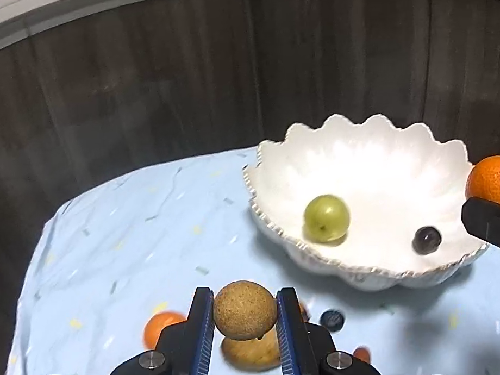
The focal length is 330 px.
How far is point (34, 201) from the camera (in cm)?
47.3
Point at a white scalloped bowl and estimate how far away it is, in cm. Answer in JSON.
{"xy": [400, 180], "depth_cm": 40.3}
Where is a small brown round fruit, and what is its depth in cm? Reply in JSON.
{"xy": [243, 310], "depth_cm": 10.8}
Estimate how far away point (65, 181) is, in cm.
50.4
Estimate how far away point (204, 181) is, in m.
0.467
